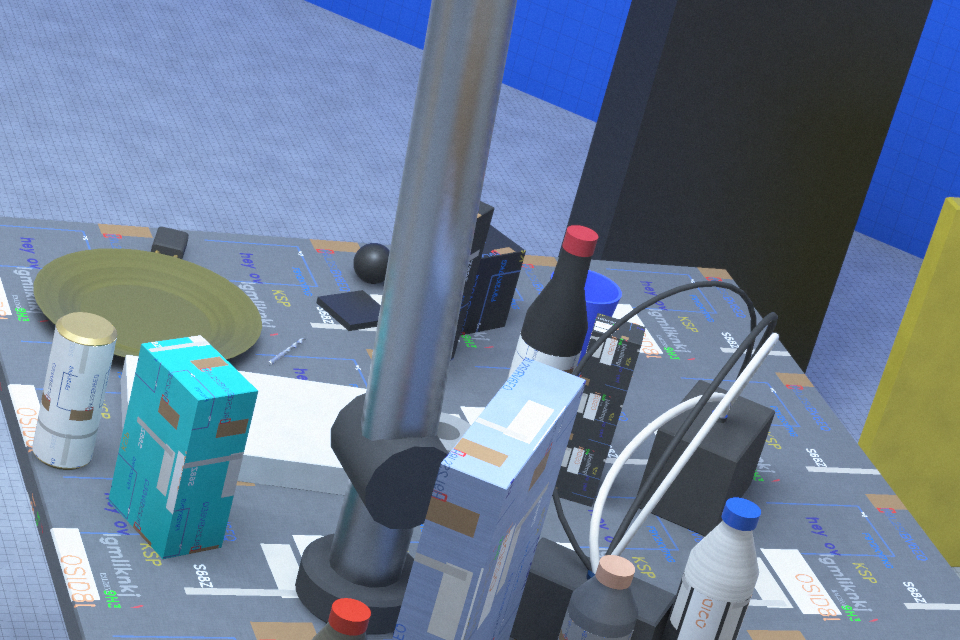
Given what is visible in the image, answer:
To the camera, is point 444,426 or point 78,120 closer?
point 444,426

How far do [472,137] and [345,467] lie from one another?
1.073 feet

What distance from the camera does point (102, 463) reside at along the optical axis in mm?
2373

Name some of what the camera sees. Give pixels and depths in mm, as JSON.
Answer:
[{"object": "plug", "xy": [170, 242], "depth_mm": 2733}, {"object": "tile", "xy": [351, 309], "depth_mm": 2726}]

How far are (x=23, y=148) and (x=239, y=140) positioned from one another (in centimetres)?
40.8

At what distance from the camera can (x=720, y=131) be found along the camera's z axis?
3754 mm

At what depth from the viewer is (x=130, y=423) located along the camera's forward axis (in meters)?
2.28

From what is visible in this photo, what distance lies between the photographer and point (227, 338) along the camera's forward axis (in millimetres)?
2604

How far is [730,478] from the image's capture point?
2481mm

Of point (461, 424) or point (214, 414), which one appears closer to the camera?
point (214, 414)

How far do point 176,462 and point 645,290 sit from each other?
855 mm

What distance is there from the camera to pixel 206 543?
89.99 inches

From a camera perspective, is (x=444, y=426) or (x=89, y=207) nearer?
(x=444, y=426)

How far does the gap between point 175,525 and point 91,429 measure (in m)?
0.14

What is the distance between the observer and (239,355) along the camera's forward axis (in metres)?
2.60

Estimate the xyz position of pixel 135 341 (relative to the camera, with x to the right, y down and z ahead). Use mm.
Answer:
(-330, 21, 2569)

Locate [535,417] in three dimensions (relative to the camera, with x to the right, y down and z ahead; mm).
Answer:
(42, 74, 2031)

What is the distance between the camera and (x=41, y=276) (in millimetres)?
2607
